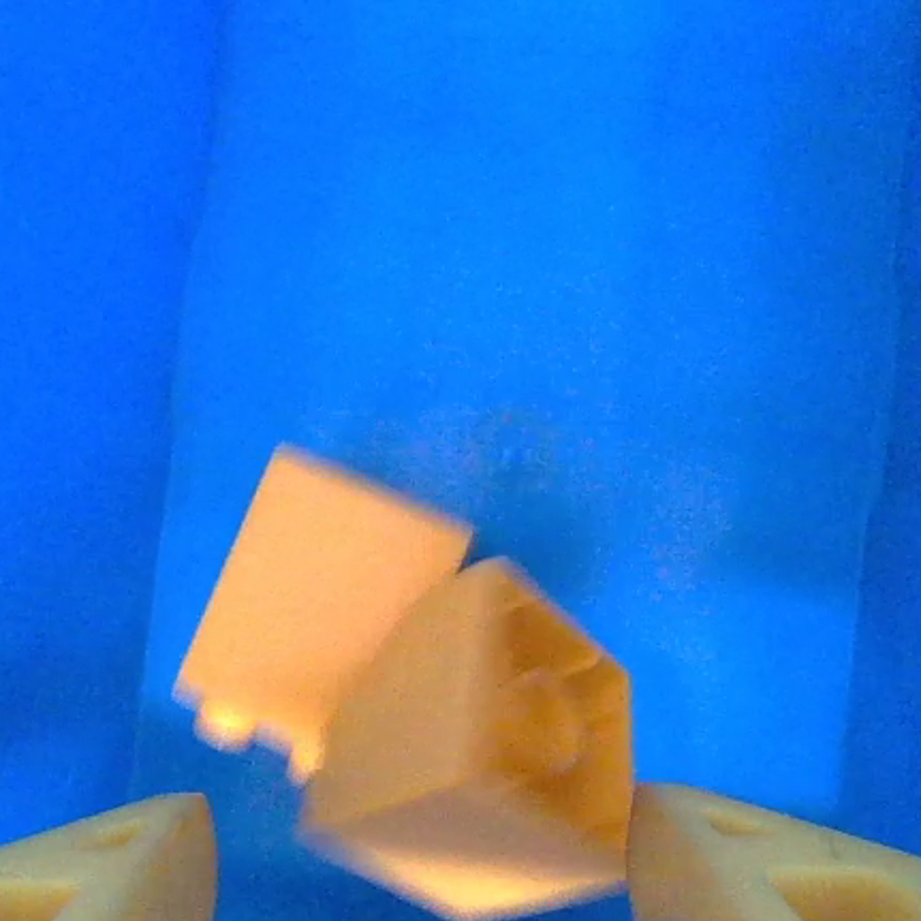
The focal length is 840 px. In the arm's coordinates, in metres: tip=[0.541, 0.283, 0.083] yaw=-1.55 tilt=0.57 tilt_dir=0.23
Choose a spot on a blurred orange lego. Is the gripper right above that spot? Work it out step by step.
Blurred orange lego: at (475, 748)
Going straight down, the gripper lands at: (422, 829)
Gap right in the image ≈ 0.006 m
Gap up in the image ≈ 0.010 m
Image right, in the arm's axes = (cos(yaw), sin(yaw)) = (cos(-1.55), sin(-1.55)) = (0.021, -1.000)
Image up, in the arm's axes = (-sin(yaw), cos(yaw)) = (1.000, 0.021)
Move = gap right · image right + gap up · image up = 0.006 · (0.021, -1.000) + 0.010 · (1.000, 0.021) = (0.010, -0.006) m
Target = tip + move = (0.541, 0.283) + (0.010, -0.006) = (0.551, 0.277) m
Distance to move = √(0.010² + (-0.006)²) = 0.012 m
Lined up (within 0.02 m)? 0.012 < 0.02, so yes
